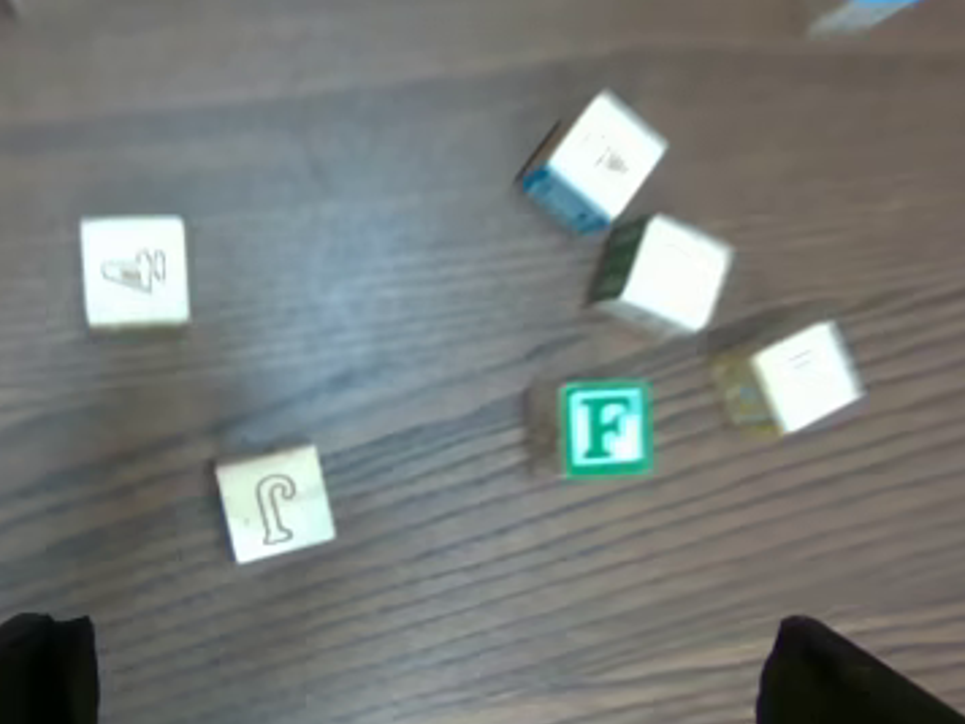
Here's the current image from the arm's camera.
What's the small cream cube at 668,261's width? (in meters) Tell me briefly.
Around 0.040 m across.
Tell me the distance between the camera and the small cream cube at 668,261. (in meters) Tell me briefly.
The depth is 0.286 m.
